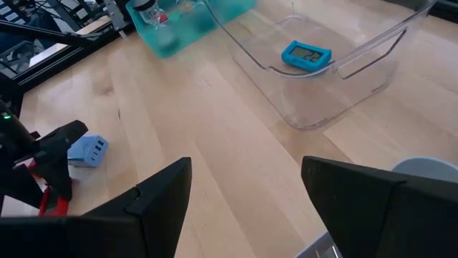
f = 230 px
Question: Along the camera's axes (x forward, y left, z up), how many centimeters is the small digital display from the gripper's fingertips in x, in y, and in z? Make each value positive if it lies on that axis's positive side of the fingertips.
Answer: 23.7, -10.1, 12.9

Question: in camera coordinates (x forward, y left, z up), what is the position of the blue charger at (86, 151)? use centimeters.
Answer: 35.2, 21.5, -3.7

